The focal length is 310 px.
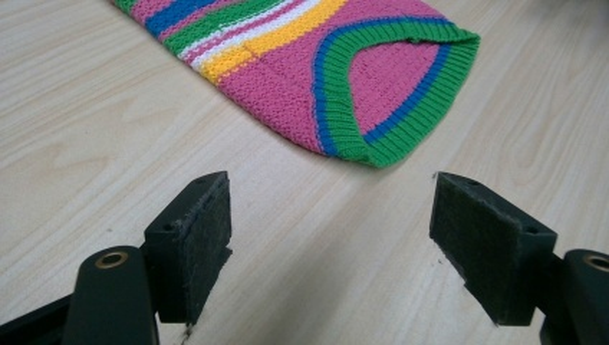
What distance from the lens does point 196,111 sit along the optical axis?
168 millimetres

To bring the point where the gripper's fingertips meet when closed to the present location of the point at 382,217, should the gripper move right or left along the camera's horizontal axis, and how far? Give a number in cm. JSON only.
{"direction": "right", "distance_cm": 2.9}

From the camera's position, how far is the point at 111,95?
0.542ft

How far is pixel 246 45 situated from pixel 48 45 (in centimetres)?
11.1

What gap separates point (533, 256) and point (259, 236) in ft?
0.334

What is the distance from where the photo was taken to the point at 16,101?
15.6cm

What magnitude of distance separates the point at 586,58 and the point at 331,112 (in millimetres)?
221

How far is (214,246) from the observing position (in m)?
0.085

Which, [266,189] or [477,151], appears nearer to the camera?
[266,189]

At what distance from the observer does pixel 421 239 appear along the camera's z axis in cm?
15.0

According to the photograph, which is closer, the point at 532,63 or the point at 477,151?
the point at 477,151

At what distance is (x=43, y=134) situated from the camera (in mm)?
150

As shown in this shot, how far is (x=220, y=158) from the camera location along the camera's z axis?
0.512 ft

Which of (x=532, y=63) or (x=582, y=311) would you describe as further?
(x=532, y=63)

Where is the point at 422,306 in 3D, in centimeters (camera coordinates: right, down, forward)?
(5.1, 5.8, 13.5)

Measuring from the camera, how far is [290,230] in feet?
0.470

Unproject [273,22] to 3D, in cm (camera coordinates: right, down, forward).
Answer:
(-2.0, -9.8, 20.2)

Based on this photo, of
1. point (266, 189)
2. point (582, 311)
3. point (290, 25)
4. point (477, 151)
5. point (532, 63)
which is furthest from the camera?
point (532, 63)

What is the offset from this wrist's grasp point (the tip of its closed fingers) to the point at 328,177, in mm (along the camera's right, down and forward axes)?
(2, -5, 46)

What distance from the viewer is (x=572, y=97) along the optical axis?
0.215m

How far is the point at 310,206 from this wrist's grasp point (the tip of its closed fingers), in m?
0.038

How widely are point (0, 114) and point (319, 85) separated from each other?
0.528 feet

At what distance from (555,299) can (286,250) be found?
97 mm

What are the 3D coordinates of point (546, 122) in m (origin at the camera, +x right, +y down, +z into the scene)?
(0.156, -0.032, 0.200)

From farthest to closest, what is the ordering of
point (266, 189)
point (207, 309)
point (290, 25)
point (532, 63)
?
point (532, 63)
point (290, 25)
point (266, 189)
point (207, 309)

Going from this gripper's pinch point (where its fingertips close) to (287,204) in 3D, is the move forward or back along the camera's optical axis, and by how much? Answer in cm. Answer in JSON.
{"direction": "forward", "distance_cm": 3.6}

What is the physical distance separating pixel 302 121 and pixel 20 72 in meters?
0.152
